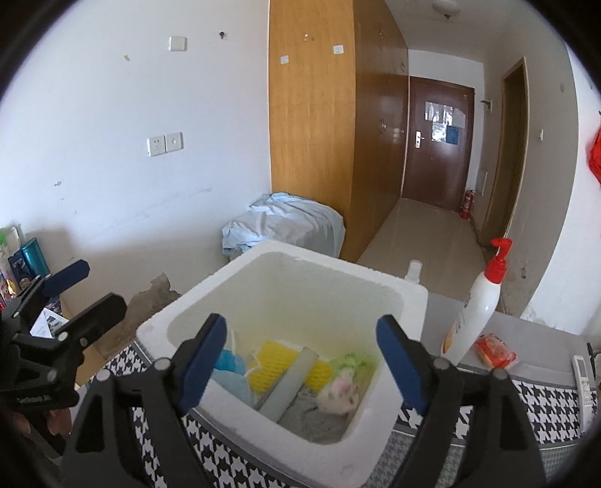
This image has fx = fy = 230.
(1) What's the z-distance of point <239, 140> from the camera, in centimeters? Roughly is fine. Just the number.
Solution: 118
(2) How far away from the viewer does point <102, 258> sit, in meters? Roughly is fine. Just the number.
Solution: 0.71
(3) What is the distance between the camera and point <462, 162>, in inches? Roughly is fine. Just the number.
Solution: 103
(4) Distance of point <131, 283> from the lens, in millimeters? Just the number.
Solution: 862
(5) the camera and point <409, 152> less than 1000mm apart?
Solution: no
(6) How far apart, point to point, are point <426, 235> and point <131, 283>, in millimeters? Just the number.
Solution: 2624
